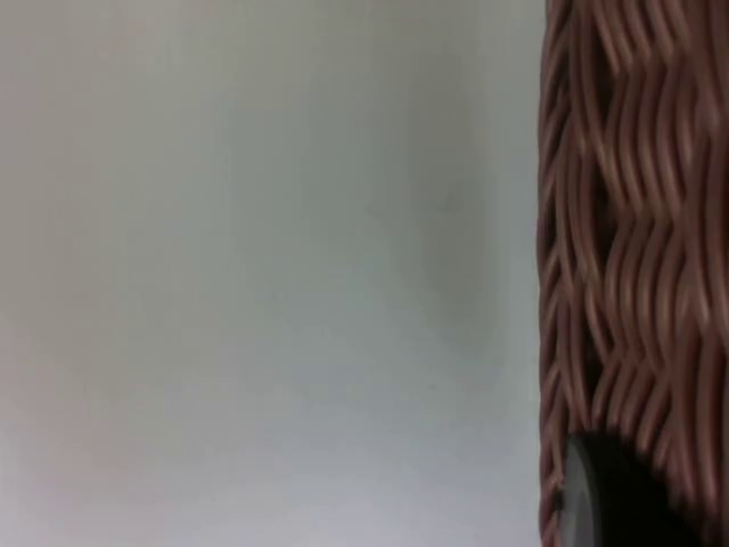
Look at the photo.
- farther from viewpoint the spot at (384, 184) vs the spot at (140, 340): spot at (384, 184)
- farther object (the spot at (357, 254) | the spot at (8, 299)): spot at (357, 254)
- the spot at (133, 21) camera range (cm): 26.9
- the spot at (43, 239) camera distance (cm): 25.3
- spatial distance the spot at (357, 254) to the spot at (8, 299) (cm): 13.5
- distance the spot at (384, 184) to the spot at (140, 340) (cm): 12.3
